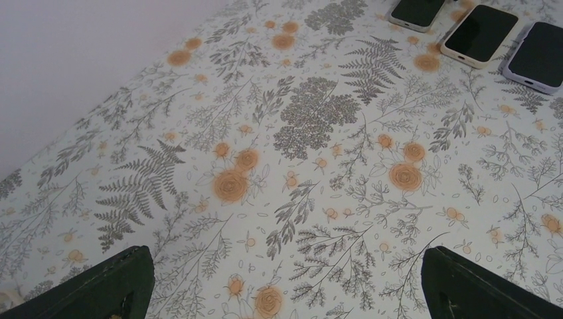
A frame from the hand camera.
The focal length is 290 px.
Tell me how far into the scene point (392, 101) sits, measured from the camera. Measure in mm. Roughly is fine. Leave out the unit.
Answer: 421
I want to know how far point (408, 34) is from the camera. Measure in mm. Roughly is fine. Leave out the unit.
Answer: 493
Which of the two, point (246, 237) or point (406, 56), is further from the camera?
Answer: point (406, 56)
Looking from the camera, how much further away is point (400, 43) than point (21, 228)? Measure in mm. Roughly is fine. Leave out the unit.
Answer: 135
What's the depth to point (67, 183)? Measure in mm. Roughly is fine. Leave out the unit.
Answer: 376
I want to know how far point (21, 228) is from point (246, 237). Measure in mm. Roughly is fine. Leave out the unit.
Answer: 278
